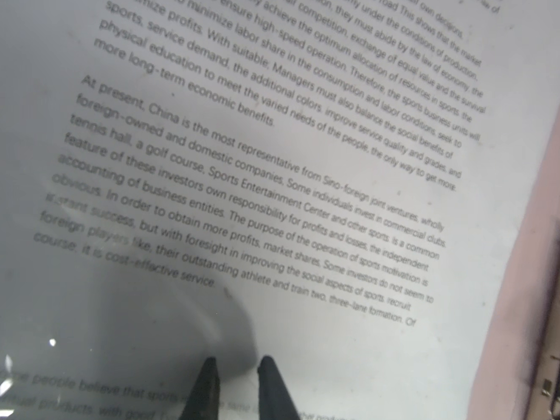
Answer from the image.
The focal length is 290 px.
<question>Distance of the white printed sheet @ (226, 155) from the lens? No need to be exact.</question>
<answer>About 90mm.</answer>
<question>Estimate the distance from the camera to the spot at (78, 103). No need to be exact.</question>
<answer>That's 72mm.</answer>
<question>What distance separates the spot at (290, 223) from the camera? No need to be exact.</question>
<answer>Close to 99mm.</answer>
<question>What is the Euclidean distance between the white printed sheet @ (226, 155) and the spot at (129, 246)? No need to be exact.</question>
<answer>approx 39mm</answer>
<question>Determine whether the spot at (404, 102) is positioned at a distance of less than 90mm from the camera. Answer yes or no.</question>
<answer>no</answer>
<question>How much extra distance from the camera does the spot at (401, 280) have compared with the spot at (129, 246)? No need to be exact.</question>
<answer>Around 42mm deeper.</answer>
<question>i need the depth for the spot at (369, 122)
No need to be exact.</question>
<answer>111mm, roughly.</answer>
